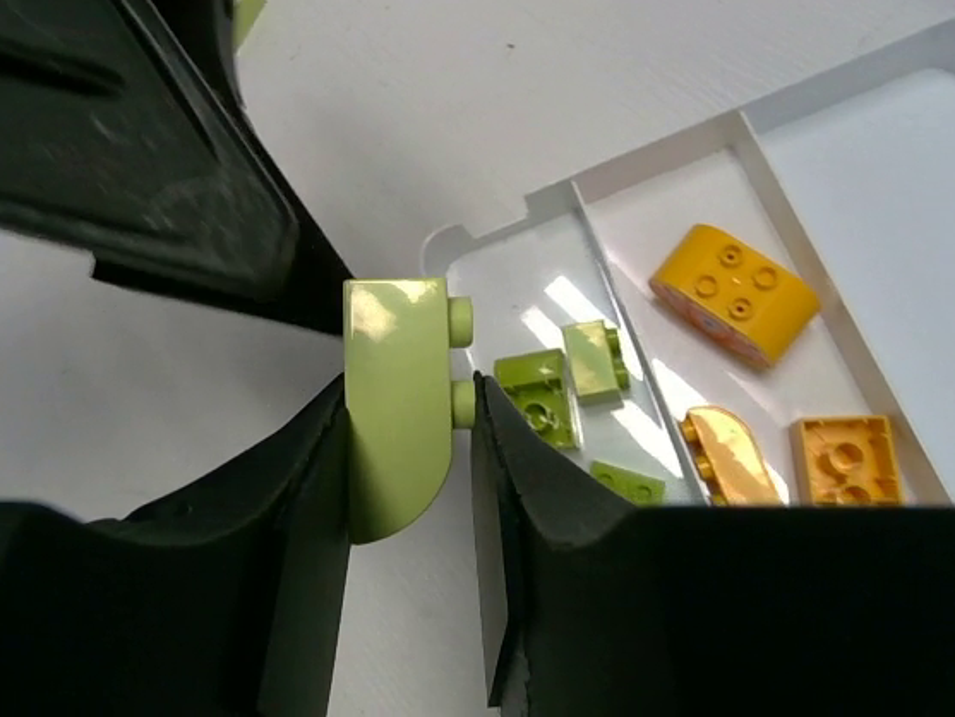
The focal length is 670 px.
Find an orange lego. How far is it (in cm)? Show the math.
Pixel: (748, 304)
Endpoints: (675, 250), (795, 337)
Size in the image = √((795 − 675)² + (337 − 250)²) = 148 px
Real size ≈ 5.9 cm
Depth = focal length × real size / size in the image = 670 × 5.9 / 148 = 26.7 cm
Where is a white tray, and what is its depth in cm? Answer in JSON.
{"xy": [854, 175], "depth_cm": 30.7}
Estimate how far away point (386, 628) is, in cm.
31.5
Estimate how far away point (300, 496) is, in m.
0.082
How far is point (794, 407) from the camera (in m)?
0.288
